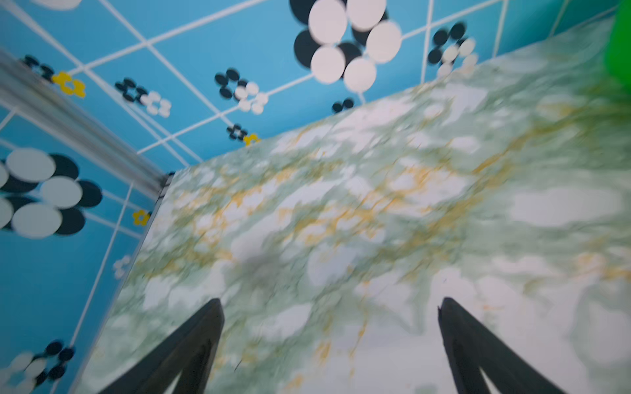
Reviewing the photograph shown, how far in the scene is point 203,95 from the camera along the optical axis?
38.0 cm

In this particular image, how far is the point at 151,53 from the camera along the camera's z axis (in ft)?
1.077

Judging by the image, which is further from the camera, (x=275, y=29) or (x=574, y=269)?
(x=275, y=29)

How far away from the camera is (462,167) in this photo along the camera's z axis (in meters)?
0.260

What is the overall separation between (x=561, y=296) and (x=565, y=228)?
0.059 meters

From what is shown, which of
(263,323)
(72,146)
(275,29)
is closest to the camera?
(263,323)

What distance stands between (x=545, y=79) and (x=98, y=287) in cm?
71.7

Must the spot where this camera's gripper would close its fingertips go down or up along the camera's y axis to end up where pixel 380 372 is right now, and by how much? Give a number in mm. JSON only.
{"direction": "down", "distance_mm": 93}

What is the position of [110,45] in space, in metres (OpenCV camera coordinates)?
(-0.308, -0.188, 0.315)

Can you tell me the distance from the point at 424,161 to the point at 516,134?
10.6 cm

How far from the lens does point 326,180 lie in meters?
0.325

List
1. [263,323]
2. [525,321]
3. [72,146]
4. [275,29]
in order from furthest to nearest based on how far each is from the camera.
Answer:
[72,146], [275,29], [263,323], [525,321]

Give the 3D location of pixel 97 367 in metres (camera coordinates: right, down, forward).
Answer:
(-0.267, 0.200, 0.259)

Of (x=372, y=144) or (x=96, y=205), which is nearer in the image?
(x=372, y=144)

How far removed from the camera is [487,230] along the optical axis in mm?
214

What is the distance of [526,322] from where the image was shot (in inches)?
6.62

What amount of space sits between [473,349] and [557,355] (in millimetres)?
152

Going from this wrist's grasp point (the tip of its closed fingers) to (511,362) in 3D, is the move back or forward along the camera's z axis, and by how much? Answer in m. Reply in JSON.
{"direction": "back", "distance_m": 0.033}

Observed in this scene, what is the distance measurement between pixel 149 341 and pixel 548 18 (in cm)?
70.5

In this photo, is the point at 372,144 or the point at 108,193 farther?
the point at 108,193

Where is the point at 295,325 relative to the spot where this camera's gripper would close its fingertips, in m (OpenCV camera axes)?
(-0.029, 0.080, 0.125)

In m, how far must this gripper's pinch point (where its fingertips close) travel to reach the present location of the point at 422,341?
0.138

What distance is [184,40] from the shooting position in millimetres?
322

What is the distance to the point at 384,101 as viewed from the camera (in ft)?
1.232

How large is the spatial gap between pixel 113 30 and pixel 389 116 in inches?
16.10

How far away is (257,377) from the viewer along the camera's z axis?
205mm

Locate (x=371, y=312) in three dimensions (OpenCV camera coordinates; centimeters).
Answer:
(4.3, 11.1, 20.7)
